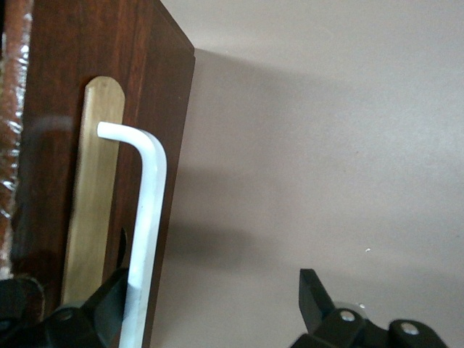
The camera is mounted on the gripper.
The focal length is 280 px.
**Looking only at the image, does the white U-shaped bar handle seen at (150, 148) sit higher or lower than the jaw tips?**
higher

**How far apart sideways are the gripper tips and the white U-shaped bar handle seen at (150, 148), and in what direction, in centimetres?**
2.8 left

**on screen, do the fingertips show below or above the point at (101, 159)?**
below

